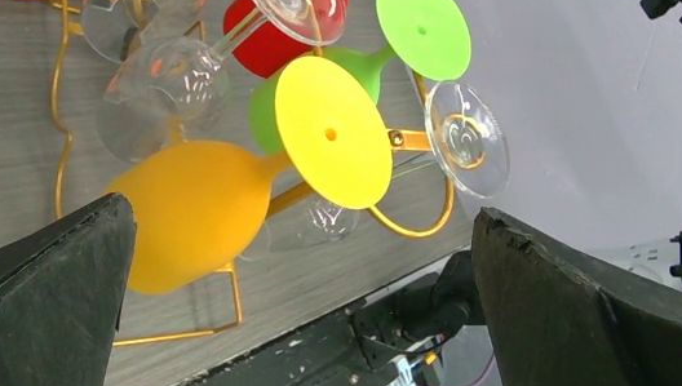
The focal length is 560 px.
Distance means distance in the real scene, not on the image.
From the point at (69,167) to the point at (36,271) it is 45.6 cm.
The point at (536,292) is at a depth of 11.2 cm.
Of the point at (212,18) and the point at (69,167), the camera is closer to the point at (69,167).
The estimated depth of the point at (501,328) from the camera is 13.1 cm.
The estimated depth of the point at (257,376) from the camera is 57.6 cm.
Relative to the camera, the point at (36,271) sits at a depth of 9.6 cm.
From where the picture was taken, the point at (616,341) is about 8.4 cm away.
